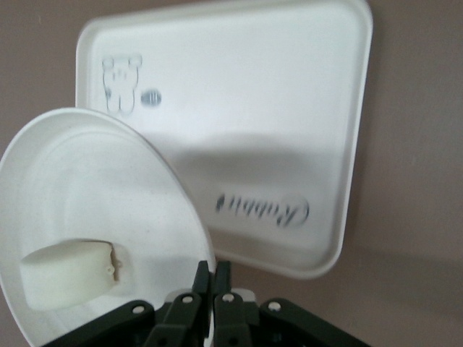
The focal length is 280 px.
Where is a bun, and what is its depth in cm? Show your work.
Pixel: (69, 272)
Edge pixels: (63, 242), (75, 305)
Apparent size = √((75 − 63)² + (305 − 242)²) = 64 px
True size ≈ 4.5 cm
Depth = focal length × true size / apparent size = 280 × 4.5 / 64 = 19.7 cm
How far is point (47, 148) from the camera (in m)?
0.20
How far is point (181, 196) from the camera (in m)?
0.17
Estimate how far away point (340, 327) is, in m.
0.22
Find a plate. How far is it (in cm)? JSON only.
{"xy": [93, 181], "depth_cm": 19.8}
